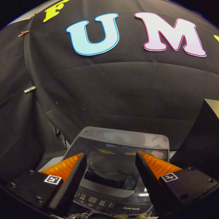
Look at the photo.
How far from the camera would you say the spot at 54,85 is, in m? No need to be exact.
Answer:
0.68 meters
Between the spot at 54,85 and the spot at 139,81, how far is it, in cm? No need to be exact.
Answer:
60 centimeters
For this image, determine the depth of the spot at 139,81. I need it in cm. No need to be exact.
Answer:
50 centimeters
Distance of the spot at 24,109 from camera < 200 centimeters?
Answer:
yes
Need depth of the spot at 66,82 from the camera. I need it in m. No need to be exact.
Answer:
0.64 meters
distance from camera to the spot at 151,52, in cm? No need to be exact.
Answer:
40 centimeters
